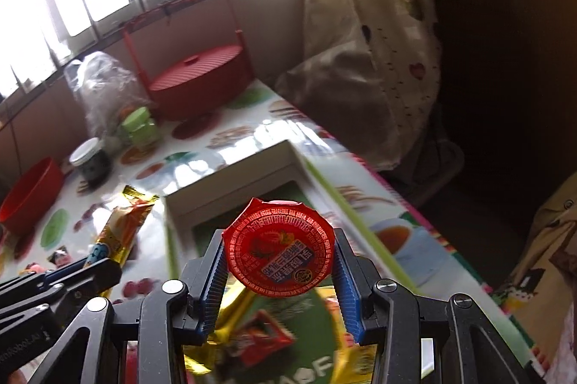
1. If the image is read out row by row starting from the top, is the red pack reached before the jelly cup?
No.
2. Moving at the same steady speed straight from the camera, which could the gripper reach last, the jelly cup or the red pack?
The red pack.
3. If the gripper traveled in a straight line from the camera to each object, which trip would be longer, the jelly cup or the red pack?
The red pack.
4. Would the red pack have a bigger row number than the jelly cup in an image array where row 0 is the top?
Yes.
